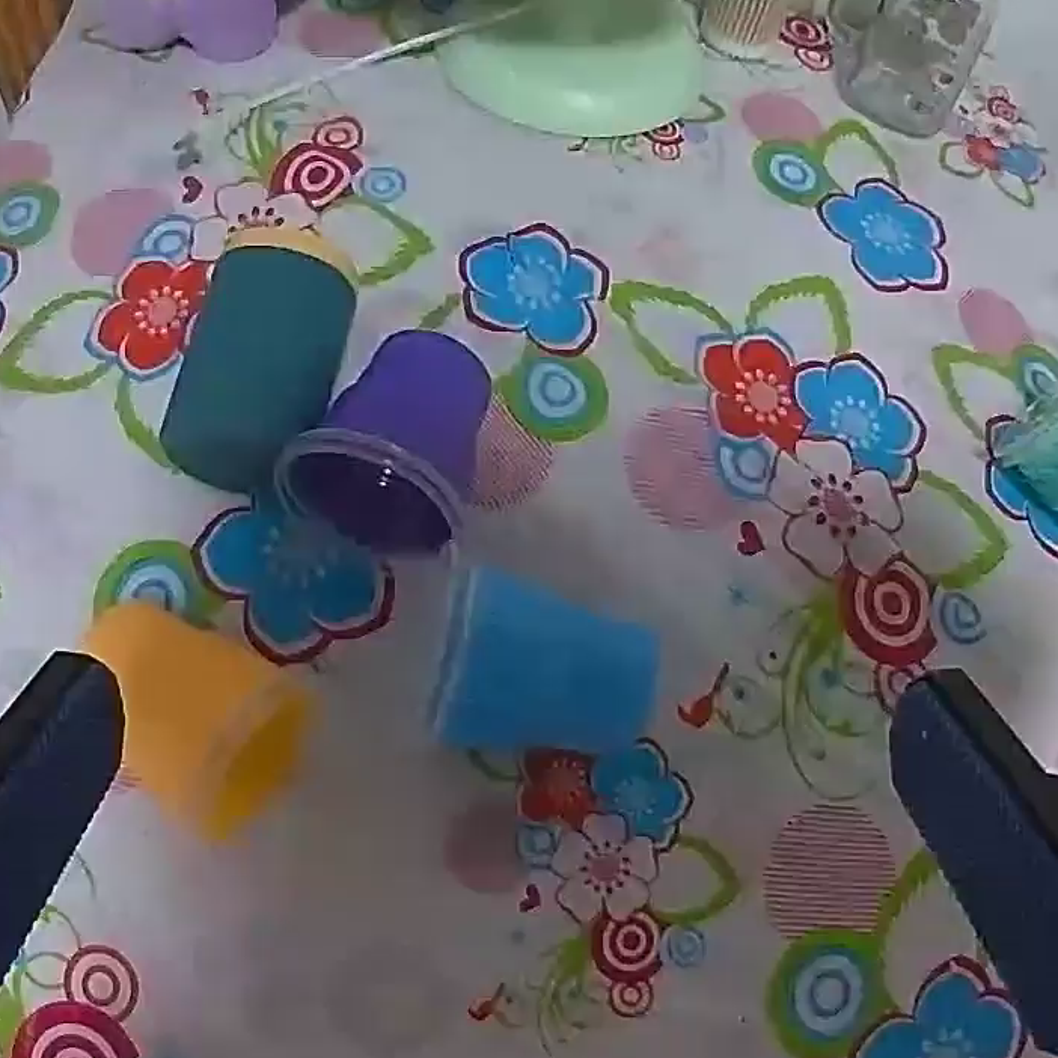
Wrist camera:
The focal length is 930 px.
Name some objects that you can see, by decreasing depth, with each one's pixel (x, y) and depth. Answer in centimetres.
- dark teal cylindrical container: [266, 348]; 37.4 cm
- purple cup: [389, 466]; 32.8 cm
- blue cup: [523, 666]; 30.2 cm
- orange cup: [214, 730]; 27.2 cm

